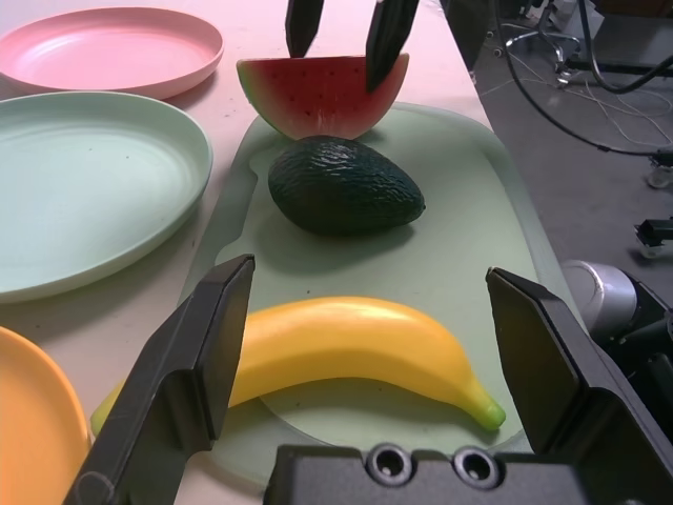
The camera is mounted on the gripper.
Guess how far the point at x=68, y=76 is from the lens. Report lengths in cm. It's about 36.6 cm away.
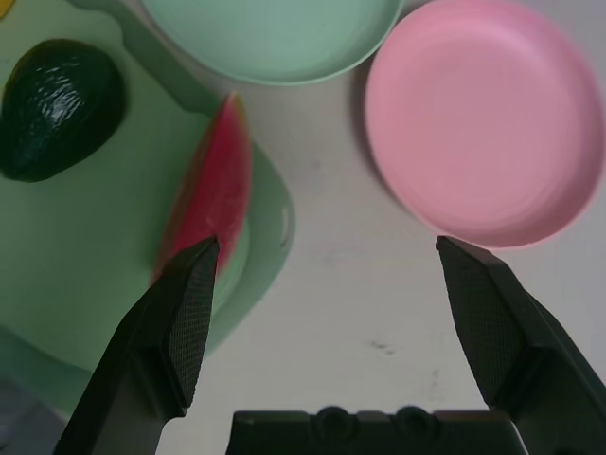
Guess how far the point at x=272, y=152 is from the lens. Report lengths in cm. It's about 26.9 cm away.
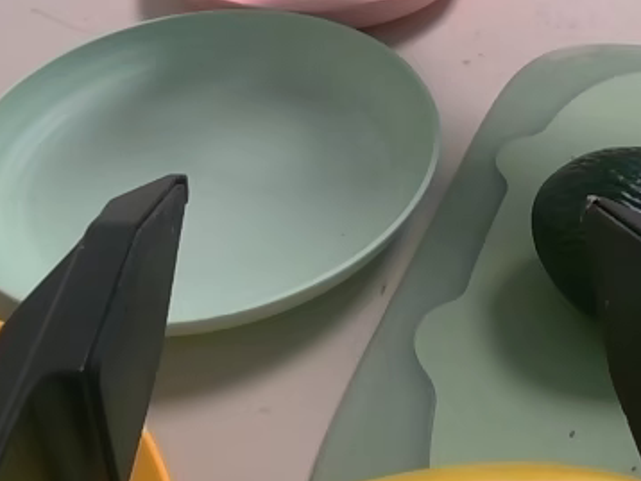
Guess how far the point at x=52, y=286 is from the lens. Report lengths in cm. It's about 9.1 cm away.
